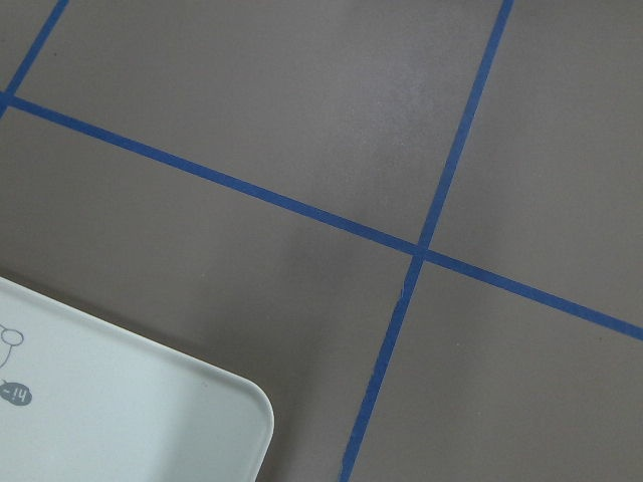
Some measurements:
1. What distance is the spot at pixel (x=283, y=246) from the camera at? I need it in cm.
40.0 centimetres
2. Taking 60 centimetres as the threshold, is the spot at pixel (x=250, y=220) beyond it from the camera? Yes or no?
no
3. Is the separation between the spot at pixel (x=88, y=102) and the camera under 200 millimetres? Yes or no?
no
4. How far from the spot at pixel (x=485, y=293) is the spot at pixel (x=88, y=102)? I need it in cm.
39.4 centimetres
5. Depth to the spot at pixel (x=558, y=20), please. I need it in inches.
17.6 inches
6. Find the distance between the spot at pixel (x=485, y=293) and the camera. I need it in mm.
393 millimetres
